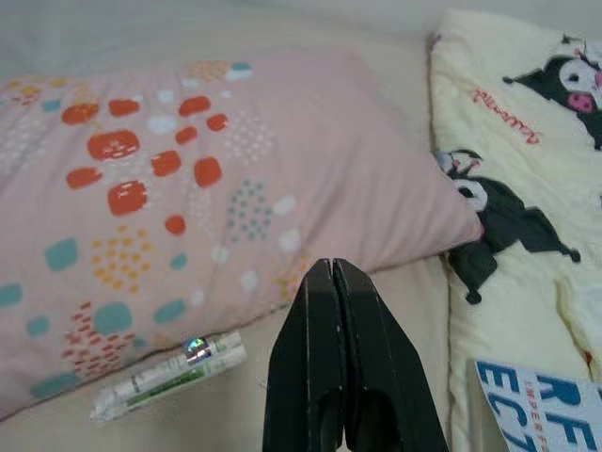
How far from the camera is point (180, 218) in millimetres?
369

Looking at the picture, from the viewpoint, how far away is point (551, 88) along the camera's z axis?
733 millimetres

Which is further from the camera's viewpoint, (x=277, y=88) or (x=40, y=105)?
(x=277, y=88)

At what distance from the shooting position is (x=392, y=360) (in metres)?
0.07

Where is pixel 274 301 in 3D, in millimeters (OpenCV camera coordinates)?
(-31, 83, 409)

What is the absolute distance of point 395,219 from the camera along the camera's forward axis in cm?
44.7

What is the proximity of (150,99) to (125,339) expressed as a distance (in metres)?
0.25

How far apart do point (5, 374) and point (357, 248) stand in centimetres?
34.3

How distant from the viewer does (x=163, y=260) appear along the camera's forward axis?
356 millimetres

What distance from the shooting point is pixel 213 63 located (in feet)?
1.57

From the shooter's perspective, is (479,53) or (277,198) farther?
(479,53)

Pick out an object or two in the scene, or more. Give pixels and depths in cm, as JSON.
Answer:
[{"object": "green label", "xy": [175, 382], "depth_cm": 38.0}]

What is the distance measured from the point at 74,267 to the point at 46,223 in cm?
4.7

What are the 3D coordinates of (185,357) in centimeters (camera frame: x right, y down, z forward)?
(-11.9, 13.5, 38.7)

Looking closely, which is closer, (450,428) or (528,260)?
(450,428)

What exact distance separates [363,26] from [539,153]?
46.5 cm

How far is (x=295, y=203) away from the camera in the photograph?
41.0 cm

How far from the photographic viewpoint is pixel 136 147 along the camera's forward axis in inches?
15.05
